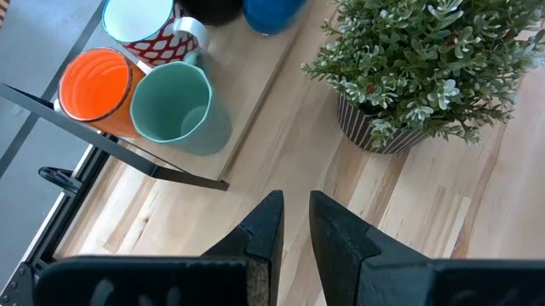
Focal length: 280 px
would sliding the gripper to the right take it further from the red-patterned white mug at column 148, row 25? (yes/no)
Yes.
In which vertical direction within the image would the gripper move away from the orange mug at column 100, row 77?
down
As pictured, are the gripper fingers to the right or the left of the orange mug at column 100, row 77?
right
For the wooden board at column 451, row 195 to end up at the red-patterned white mug at column 148, row 25, does it shift right or left?
left
Please indicate whether the teal-green mug at column 179, row 115 is to the right or left of the gripper jaws in the image.
left
